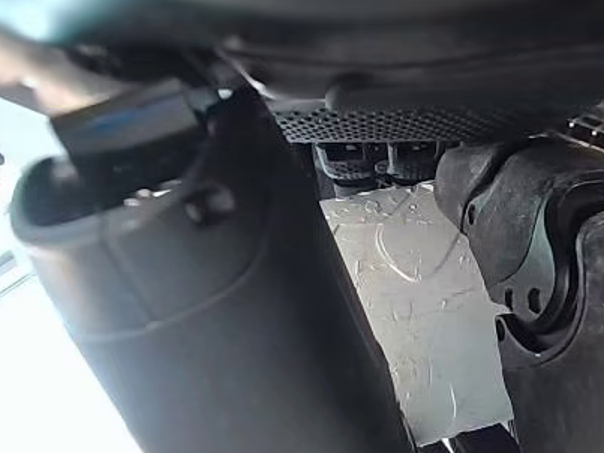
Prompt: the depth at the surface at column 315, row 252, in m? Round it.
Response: About 0.06 m from the camera.

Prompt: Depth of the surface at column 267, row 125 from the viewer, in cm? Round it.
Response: Estimated at 6 cm.

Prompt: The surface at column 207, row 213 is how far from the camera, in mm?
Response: The surface at column 207, row 213 sits about 52 mm away.

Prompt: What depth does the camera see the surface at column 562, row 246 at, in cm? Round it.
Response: Around 6 cm.

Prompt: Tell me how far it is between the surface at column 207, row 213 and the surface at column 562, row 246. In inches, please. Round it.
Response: roughly 2 in

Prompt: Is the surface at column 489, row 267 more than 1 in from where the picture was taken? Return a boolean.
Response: true

